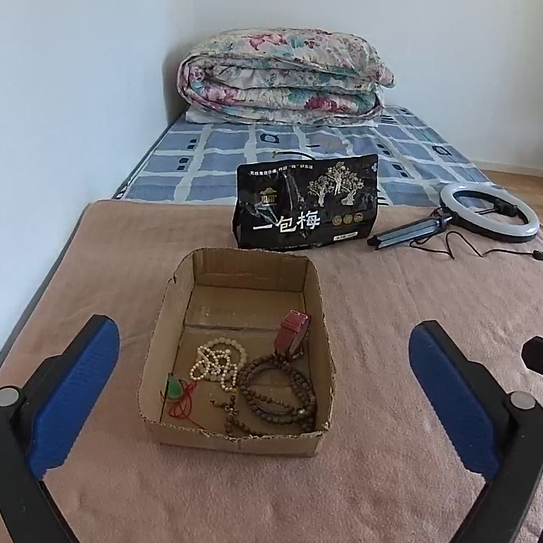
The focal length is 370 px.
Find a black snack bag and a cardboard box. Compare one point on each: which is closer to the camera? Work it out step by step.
Black snack bag: pixel (290, 204), depth ≈ 56.1 cm
Cardboard box: pixel (221, 293), depth ≈ 49.4 cm
Compare the depths: 49.4 < 56.1
Closer: cardboard box
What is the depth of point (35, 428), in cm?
6.1
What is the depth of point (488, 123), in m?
1.696
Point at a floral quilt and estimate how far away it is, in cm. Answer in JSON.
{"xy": [244, 75], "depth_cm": 115.6}
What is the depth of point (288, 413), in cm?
33.0
